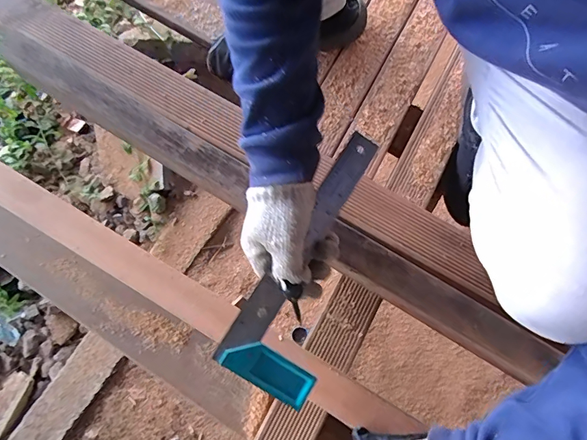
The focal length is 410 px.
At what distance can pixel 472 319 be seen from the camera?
1.663 feet

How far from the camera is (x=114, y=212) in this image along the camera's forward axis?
160.0cm

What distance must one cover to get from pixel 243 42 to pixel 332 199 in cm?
19.0

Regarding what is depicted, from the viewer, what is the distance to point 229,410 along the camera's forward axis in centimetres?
57.5

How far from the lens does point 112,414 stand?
1402 mm

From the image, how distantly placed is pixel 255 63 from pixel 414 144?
0.331 m

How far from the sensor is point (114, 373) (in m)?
1.441

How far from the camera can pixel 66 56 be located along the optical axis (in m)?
0.588

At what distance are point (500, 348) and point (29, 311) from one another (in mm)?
1606

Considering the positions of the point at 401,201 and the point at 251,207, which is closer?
the point at 251,207

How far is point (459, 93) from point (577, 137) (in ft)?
1.250

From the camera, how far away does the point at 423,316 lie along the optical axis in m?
0.524

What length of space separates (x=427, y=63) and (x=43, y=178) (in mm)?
1616

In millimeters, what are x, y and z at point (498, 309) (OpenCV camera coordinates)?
(255, 111, 511)

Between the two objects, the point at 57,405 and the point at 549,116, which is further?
the point at 57,405

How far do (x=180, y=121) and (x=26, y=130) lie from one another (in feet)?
4.933

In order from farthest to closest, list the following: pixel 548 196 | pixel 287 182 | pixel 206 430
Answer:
pixel 206 430 → pixel 287 182 → pixel 548 196

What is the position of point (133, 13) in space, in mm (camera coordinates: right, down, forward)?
(-682, -880, 1746)

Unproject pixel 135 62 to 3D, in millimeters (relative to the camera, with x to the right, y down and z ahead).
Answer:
(-231, -231, 603)

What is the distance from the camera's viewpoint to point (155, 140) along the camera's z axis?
1.804ft

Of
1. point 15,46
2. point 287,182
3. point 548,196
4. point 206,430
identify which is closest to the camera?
point 548,196

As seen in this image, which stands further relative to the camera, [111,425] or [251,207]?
[111,425]

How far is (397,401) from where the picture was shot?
138.1 cm
